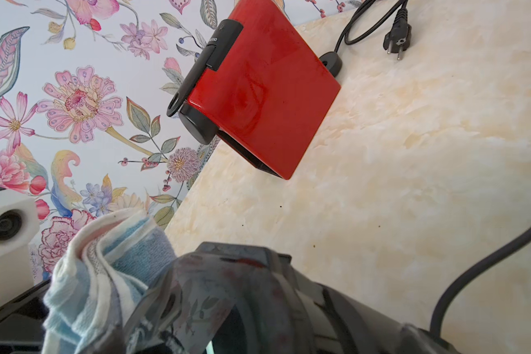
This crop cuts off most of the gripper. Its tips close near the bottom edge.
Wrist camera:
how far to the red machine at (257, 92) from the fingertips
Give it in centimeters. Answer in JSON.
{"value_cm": 35.7}

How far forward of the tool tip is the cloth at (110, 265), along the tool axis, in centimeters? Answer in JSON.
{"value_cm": 4.9}

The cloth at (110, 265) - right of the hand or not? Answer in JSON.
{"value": false}

